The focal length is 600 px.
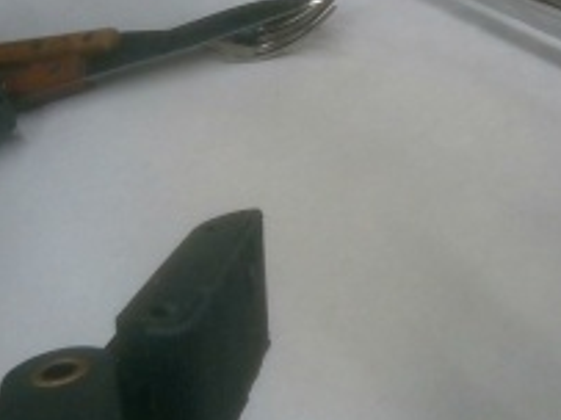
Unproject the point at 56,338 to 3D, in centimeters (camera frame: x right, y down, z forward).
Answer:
(-7.1, 4.1, 20.8)

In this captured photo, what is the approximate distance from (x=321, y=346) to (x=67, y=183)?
12.8 cm

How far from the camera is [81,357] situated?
0.071 m

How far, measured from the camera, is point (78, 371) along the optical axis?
0.069m

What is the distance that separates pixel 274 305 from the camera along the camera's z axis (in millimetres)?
188

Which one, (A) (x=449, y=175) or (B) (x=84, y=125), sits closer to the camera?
(A) (x=449, y=175)

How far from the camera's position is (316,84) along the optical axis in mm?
237

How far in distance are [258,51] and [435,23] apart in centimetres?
7.5

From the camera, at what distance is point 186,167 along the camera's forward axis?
0.767 ft

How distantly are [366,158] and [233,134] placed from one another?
0.182ft

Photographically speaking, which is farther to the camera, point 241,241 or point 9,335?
point 9,335

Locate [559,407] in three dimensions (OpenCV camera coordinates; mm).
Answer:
(71, 51, 144)

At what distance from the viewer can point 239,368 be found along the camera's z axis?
8.5cm

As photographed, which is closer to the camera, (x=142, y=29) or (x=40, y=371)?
(x=40, y=371)

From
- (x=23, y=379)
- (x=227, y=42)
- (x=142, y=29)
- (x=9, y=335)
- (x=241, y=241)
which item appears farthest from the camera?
(x=142, y=29)

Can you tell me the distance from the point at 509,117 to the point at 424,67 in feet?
0.137

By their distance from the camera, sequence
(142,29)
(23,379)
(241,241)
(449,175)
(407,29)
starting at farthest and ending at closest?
(142,29) → (407,29) → (449,175) → (241,241) → (23,379)

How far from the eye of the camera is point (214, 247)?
8.8cm

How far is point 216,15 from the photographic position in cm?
26.2

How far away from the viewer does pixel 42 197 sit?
0.814 feet

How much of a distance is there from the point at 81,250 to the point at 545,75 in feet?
0.580

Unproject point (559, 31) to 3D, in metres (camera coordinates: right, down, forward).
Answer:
(0.105, -0.068, 0.213)

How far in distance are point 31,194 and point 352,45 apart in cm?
13.9
